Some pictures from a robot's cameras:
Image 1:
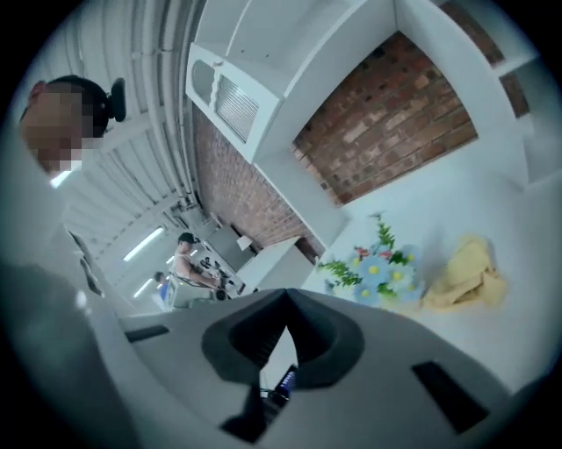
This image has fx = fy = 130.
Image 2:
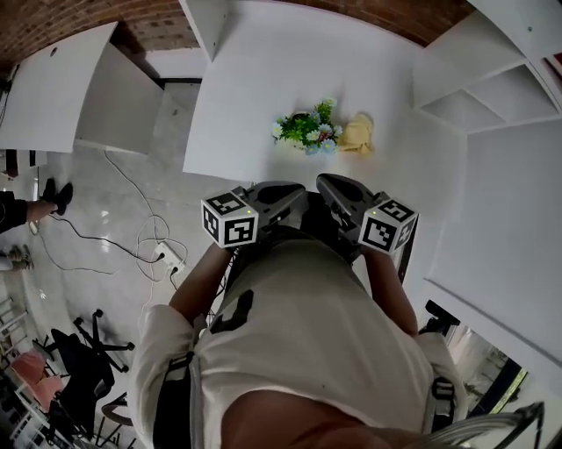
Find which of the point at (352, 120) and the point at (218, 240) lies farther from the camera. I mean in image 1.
point at (218, 240)
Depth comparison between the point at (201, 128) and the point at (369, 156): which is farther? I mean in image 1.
point at (201, 128)
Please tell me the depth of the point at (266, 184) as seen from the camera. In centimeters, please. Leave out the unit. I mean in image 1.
109.7
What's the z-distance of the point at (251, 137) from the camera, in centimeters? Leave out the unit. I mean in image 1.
42.9
